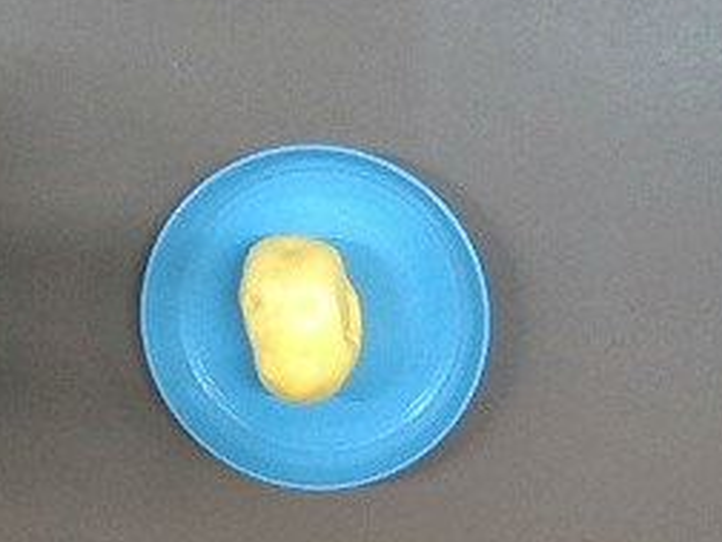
Hey, how wide's the plate near x=414, y=268?
A. 199 mm
B. 115 mm
A. 199 mm
What distance is the plate near x=414, y=268 from the camera at?
A. 1454 mm
B. 634 mm
C. 418 mm
D. 960 mm
B. 634 mm
